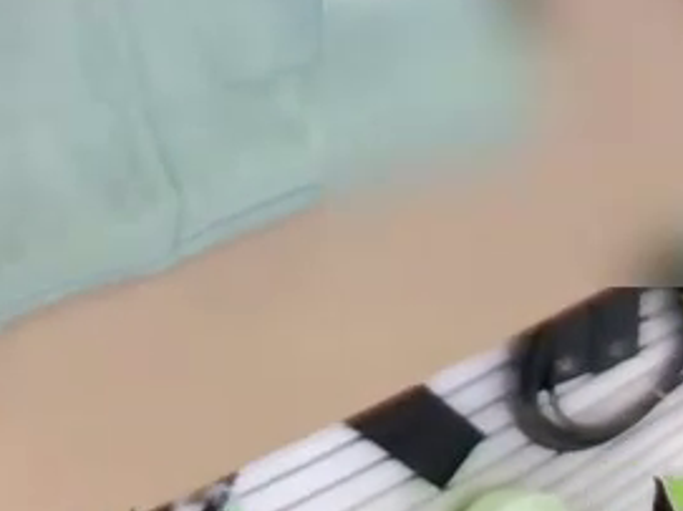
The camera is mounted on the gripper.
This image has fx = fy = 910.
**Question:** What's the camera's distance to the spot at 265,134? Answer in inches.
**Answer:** 16.2 in.

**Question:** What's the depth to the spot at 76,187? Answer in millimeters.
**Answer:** 377 mm.

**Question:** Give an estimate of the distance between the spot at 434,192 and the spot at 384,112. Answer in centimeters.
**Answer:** 6.5 cm.

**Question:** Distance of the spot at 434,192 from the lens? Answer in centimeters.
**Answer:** 48.5 cm.

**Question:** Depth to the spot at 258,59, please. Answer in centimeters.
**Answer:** 40.7 cm.

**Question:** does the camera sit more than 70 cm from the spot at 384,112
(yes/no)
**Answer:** No.

